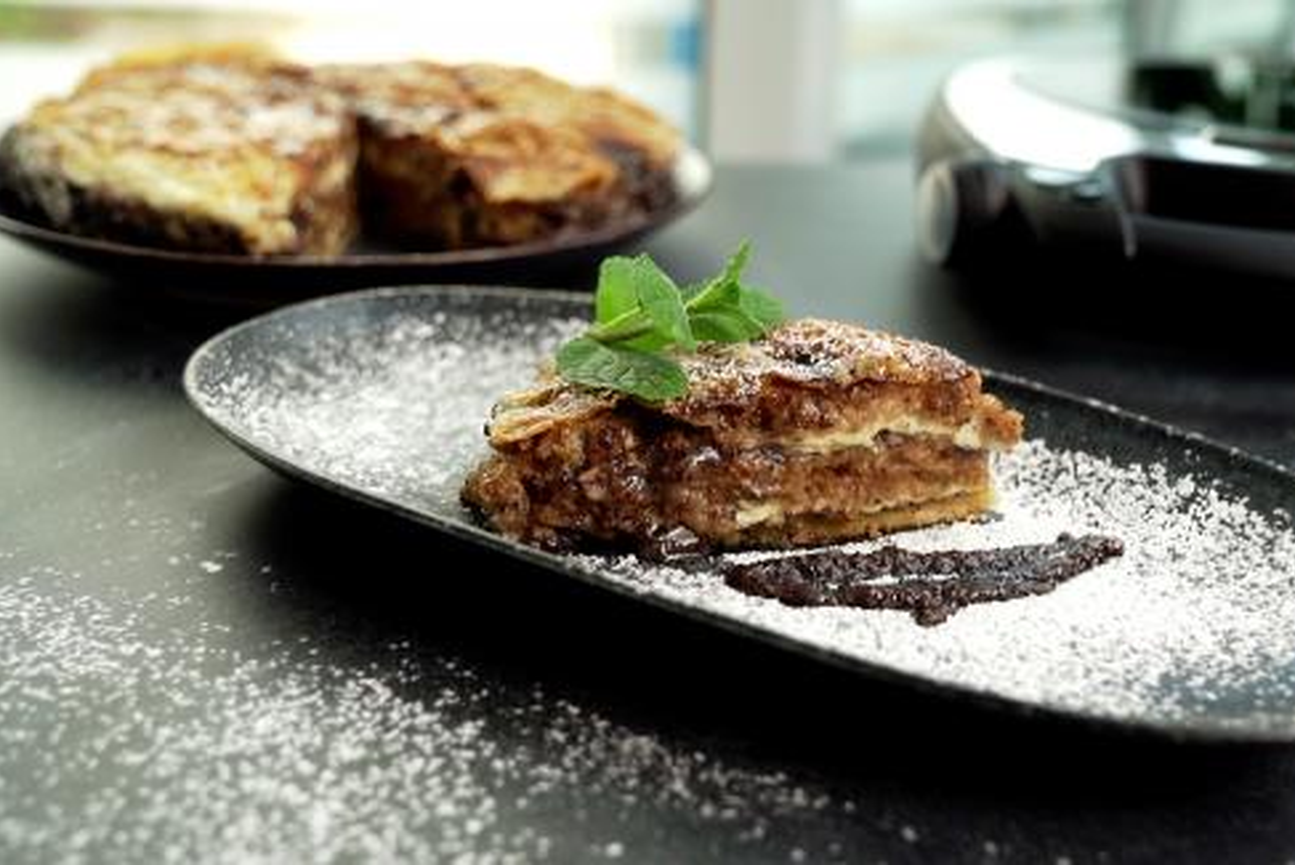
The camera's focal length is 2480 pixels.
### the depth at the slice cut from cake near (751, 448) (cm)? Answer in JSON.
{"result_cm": 54.0}

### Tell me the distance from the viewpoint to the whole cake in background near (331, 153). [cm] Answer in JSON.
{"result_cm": 74.4}

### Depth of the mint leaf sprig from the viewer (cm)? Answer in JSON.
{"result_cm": 53.4}

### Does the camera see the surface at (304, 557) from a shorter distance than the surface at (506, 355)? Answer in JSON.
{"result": true}

